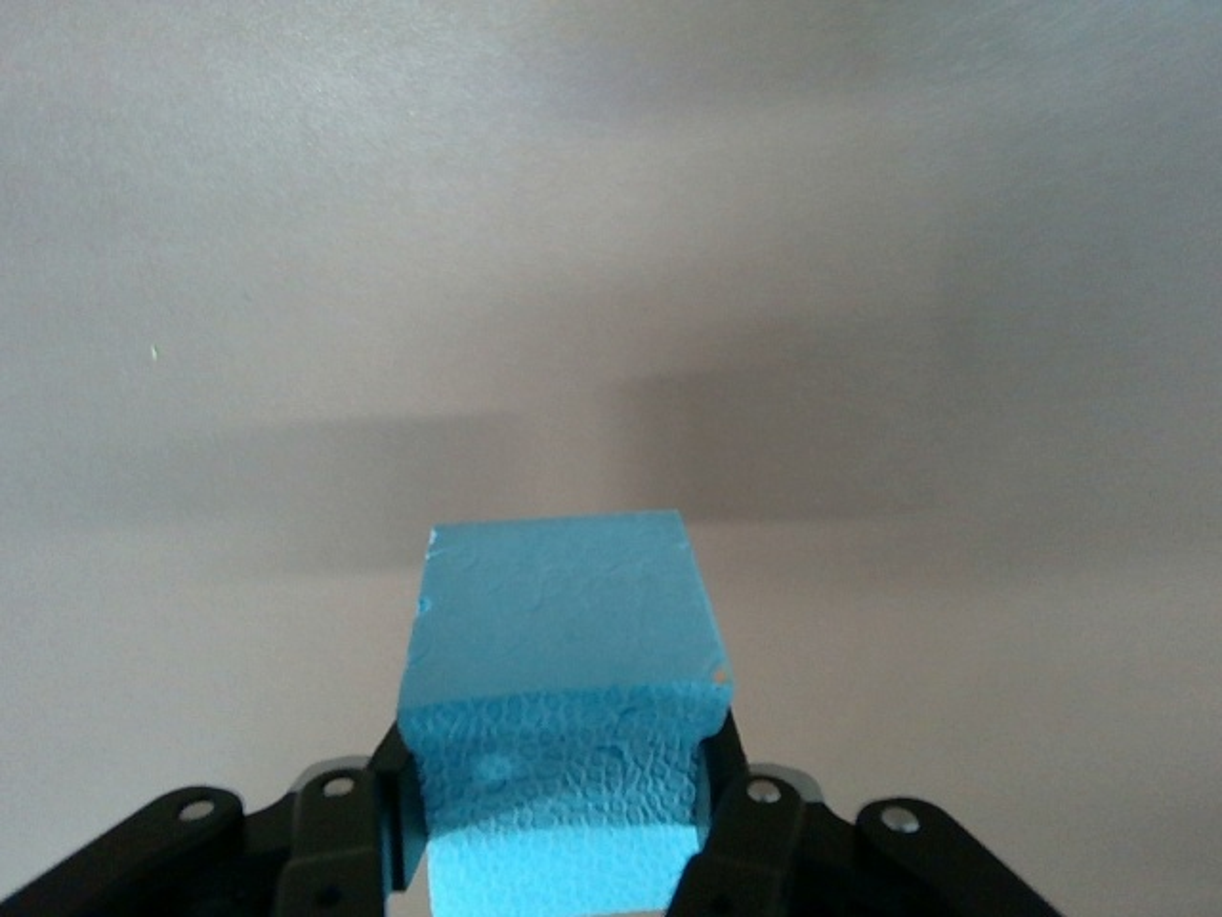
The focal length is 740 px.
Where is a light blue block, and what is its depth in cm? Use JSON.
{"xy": [566, 679], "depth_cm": 12.3}
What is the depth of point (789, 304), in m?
0.246
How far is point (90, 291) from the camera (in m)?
0.246
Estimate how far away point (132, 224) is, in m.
0.235
